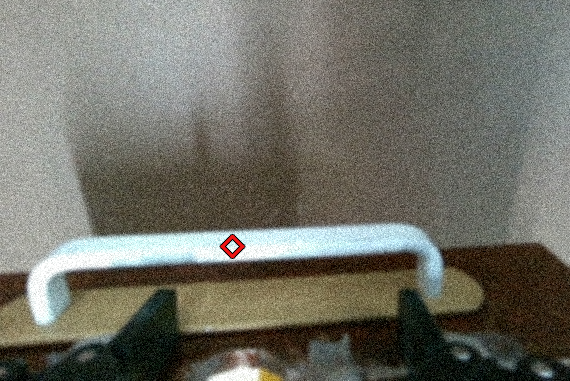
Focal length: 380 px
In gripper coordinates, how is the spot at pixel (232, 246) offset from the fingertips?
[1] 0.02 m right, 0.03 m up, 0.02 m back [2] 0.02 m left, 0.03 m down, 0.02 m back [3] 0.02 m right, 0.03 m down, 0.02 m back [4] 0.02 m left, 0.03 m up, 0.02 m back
4

